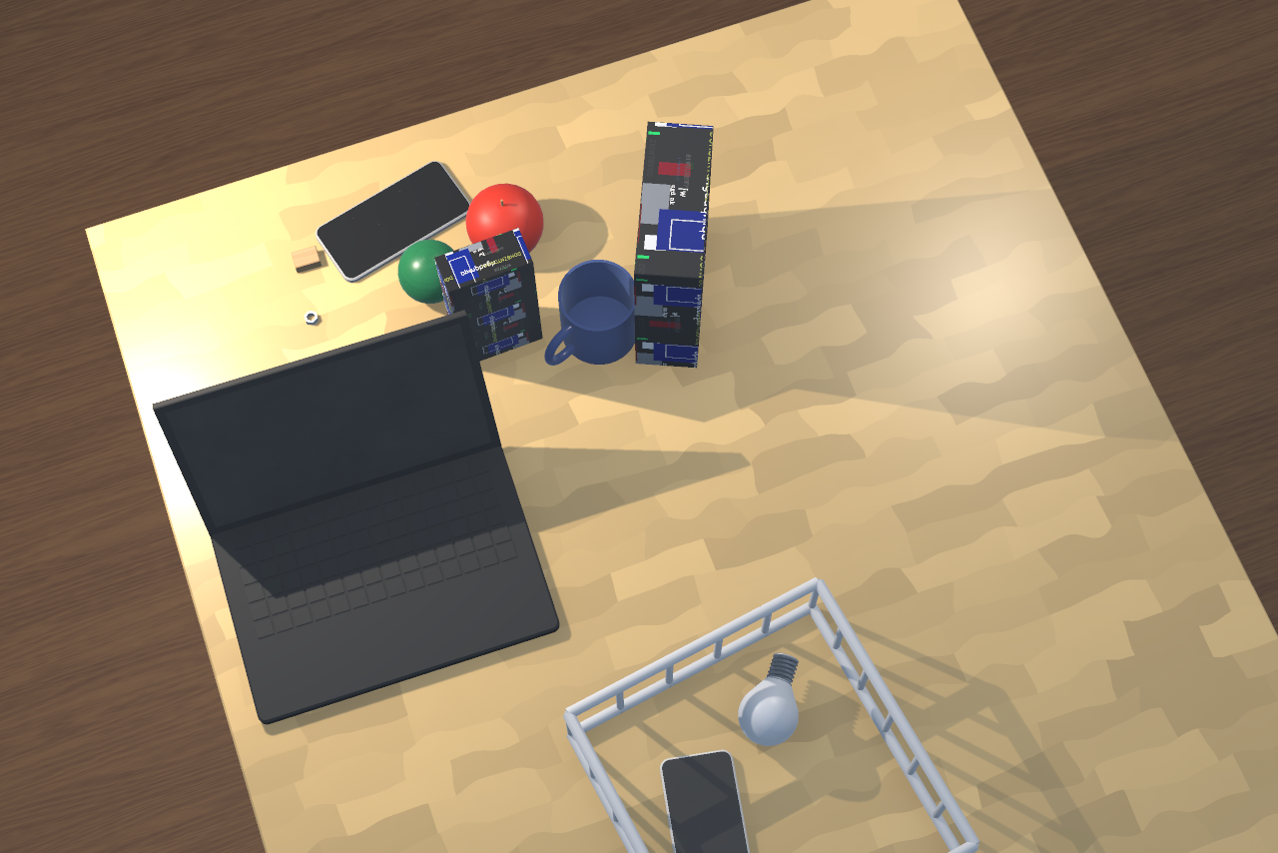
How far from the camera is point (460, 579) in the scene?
1903 millimetres

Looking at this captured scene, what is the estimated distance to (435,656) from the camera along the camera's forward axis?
1.88 m

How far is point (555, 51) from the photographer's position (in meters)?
3.08

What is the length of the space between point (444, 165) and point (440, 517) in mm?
407

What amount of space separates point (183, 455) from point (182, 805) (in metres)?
0.95

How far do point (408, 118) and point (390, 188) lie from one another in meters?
1.00

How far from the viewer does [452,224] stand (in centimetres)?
206.0

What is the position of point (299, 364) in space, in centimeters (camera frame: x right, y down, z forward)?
(-31.7, -5.8, 180.3)

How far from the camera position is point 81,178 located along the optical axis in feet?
9.84

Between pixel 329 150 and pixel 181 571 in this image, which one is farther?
pixel 329 150

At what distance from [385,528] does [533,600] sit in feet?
0.54

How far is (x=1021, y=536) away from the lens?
1.93 metres

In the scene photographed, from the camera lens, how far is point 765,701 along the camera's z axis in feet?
5.94

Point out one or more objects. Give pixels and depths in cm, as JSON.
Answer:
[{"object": "block", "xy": [306, 259], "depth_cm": 203.4}, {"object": "box", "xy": [672, 244], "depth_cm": 181.8}]

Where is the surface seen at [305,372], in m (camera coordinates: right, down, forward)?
(-0.312, -0.051, 1.810)

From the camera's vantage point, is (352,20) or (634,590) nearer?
(634,590)

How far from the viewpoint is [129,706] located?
8.818 ft
